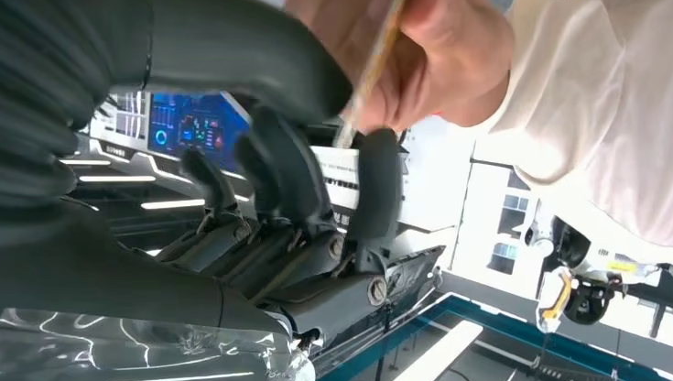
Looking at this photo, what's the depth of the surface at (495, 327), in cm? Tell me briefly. The surface at (495, 327) has a depth from the camera of 297.5 centimetres.
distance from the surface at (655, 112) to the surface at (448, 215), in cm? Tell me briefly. The 3D distance between the surface at (655, 112) and the surface at (448, 215) comes to 355.4 centimetres.
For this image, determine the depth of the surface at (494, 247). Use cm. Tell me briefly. Seen from the camera, the surface at (494, 247) lies at a depth of 393.9 centimetres.
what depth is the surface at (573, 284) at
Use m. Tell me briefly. Measured from the camera, the surface at (573, 284) is 1.537 metres away.
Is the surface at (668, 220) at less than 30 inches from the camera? yes
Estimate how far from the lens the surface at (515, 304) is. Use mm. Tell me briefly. The distance from the camera to the surface at (515, 304) is 3365 millimetres.
